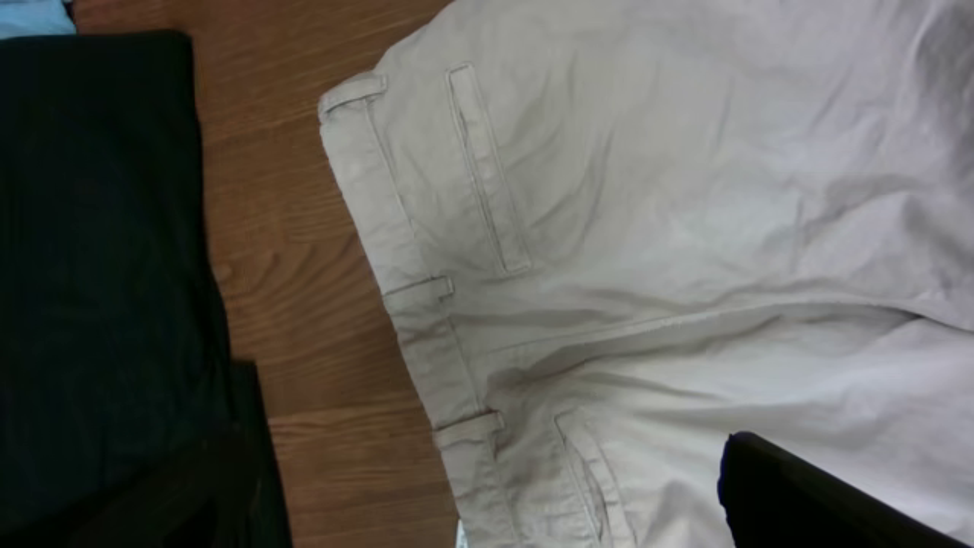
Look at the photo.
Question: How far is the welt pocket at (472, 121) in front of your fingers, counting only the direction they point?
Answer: approximately 28.7 centimeters

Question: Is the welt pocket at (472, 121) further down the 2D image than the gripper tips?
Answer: no

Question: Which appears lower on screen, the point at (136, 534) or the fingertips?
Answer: the point at (136, 534)

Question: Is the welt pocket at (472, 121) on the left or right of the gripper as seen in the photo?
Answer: left

